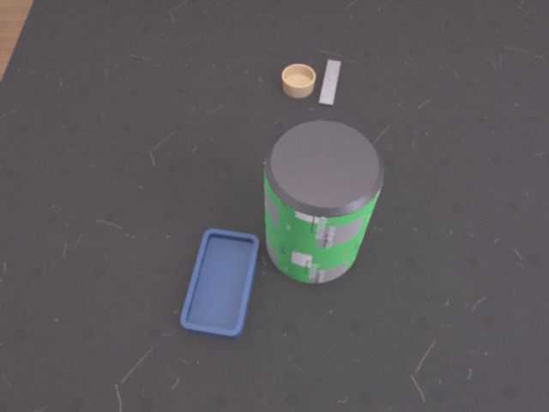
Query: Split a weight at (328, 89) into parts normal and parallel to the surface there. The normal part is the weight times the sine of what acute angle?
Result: 90°
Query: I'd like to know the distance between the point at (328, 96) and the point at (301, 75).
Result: 3.9 cm
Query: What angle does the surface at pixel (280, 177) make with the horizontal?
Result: 0°
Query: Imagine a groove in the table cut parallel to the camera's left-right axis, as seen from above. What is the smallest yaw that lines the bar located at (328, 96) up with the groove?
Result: 78°
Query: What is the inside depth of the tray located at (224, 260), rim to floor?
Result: 0.8 cm
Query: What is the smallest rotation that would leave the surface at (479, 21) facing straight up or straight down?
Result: 0°
